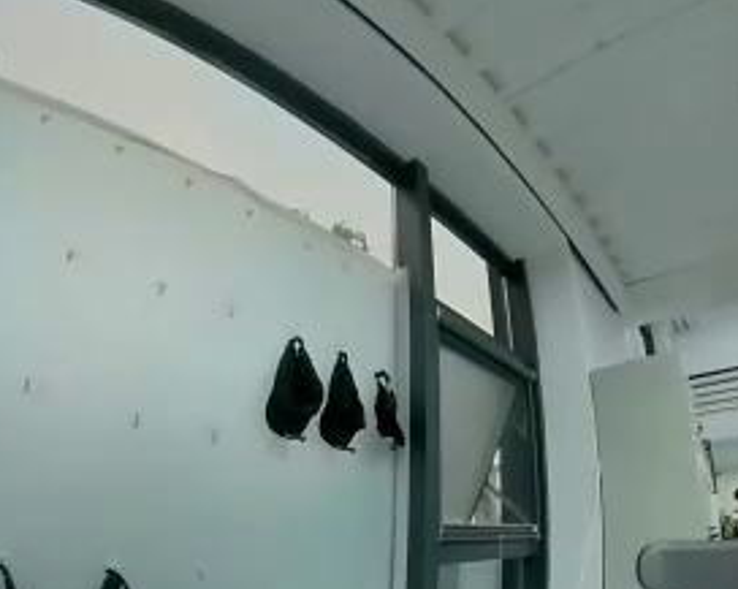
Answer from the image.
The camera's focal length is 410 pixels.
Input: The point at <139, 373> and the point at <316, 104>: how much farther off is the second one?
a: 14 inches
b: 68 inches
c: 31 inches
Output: c
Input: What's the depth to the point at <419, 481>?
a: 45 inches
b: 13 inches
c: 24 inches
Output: a
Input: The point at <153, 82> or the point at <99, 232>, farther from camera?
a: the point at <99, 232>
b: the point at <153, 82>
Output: b
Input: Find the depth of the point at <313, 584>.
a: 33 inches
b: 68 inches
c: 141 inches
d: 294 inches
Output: a
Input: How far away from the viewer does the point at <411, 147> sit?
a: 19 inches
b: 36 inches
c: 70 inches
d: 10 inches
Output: c
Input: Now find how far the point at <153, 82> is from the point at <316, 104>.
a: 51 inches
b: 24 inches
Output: b
